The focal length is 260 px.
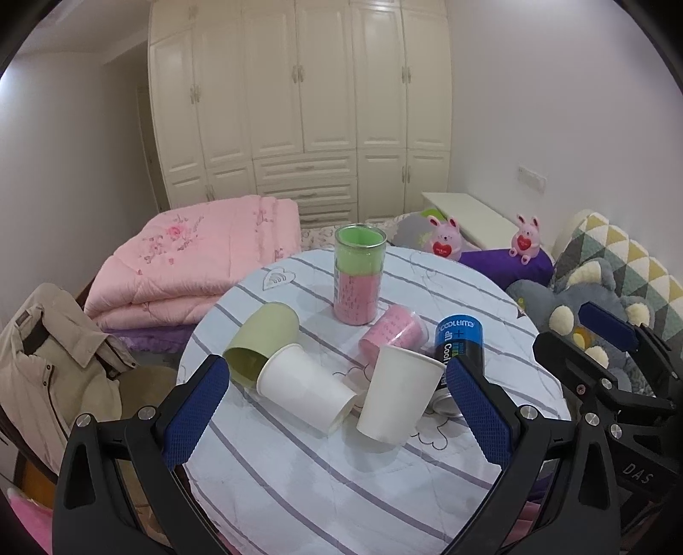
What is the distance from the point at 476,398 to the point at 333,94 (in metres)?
2.057

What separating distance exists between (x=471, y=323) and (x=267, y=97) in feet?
6.528

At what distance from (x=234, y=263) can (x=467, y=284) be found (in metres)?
0.782

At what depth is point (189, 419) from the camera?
2.81 inches

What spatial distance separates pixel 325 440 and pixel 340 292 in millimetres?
196

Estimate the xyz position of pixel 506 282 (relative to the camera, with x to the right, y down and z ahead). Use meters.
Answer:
(0.570, 0.005, 0.750)

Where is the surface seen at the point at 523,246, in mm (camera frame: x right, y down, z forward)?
(658, -122, 747)

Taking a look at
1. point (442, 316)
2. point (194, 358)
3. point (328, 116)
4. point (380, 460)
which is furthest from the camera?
point (328, 116)

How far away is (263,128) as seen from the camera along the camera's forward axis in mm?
1677

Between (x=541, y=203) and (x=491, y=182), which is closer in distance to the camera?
(x=541, y=203)

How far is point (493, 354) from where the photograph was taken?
0.313 metres

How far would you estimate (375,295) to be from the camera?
1.205 ft

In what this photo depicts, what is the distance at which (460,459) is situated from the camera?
20.5 centimetres

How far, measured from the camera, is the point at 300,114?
64.75 inches

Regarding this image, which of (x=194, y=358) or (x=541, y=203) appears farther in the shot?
(x=541, y=203)

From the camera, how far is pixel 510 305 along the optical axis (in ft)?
1.281

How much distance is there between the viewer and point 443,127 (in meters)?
1.747
